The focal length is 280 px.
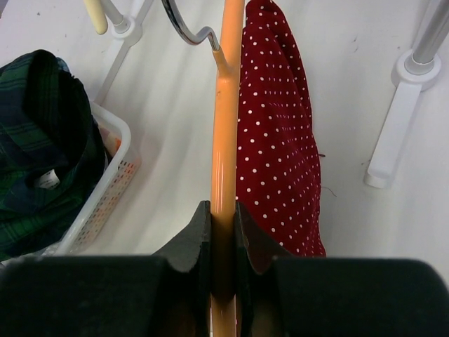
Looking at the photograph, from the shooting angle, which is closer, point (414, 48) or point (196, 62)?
point (414, 48)

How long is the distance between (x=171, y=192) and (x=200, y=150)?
8.6 cm

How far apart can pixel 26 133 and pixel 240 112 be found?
0.830 ft

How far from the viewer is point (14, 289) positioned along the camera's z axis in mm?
31

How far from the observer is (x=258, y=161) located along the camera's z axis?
230mm

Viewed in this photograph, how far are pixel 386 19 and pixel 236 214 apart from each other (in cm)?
48.9

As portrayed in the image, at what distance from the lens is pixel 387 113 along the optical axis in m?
0.404

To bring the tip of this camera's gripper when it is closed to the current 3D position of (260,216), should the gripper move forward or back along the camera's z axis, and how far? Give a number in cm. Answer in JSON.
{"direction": "forward", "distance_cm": 7.6}

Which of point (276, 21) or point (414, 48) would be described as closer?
point (276, 21)

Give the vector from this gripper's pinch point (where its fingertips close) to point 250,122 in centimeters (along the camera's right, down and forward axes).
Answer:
(2.1, -6.2, 8.9)

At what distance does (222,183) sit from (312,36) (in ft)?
1.471

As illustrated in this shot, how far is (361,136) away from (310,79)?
12.5 cm

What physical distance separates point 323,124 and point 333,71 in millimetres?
94

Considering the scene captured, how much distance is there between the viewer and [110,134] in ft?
1.501

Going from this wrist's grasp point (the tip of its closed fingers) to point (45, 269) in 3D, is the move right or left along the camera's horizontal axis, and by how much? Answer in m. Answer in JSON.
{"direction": "left", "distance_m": 0.020}

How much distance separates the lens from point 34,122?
31.2cm

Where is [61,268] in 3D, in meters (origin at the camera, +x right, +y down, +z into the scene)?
(-0.020, 0.012, 0.033)

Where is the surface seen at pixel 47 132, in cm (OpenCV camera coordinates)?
(-22.2, -4.8, 33.6)

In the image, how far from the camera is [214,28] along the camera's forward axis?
0.528m

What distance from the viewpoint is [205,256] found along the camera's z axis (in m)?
0.082

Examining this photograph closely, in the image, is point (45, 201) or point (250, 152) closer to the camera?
point (250, 152)

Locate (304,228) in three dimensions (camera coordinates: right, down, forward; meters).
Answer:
(0.070, 0.051, 0.249)

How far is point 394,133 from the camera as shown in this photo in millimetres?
379

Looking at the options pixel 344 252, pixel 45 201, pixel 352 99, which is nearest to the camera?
pixel 45 201

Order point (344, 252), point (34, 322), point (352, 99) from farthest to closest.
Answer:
1. point (352, 99)
2. point (344, 252)
3. point (34, 322)

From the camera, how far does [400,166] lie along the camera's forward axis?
385 millimetres

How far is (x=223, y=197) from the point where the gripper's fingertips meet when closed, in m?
0.032
